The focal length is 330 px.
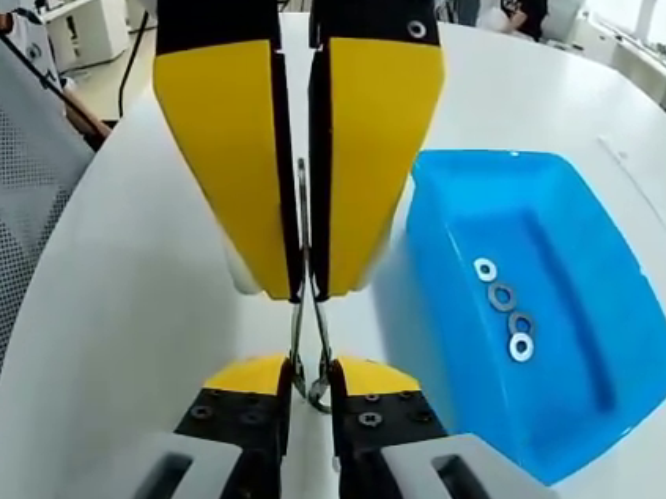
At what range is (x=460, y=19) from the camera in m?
1.772

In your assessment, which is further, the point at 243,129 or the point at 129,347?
the point at 129,347

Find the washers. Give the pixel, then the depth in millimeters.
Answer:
[503,298], 172 millimeters

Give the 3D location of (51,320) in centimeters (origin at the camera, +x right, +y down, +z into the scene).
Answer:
(-16.6, 4.9, 14.3)

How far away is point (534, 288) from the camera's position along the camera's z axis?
177 millimetres

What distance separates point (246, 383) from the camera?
8.8 centimetres

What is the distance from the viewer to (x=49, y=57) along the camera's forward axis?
465 millimetres

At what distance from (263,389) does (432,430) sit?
46 millimetres

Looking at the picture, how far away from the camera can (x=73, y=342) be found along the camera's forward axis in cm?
13.8

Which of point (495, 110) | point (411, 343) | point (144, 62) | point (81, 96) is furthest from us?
point (144, 62)

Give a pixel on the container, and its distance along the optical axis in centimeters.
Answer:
(595,282), 15.6 centimeters

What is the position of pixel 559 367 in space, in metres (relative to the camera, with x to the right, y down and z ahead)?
(0.126, 0.070, 0.146)

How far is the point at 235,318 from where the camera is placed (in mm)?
162

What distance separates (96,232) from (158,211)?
4.9 centimetres

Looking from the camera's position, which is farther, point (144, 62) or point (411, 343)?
point (144, 62)

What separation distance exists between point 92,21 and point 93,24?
3.9cm

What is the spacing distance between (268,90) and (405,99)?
0.88 inches

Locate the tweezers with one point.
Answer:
(298, 331)

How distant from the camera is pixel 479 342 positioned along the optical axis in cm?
11.6

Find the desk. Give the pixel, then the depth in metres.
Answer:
(123,343), 0.144 metres

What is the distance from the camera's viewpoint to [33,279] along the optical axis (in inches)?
6.15
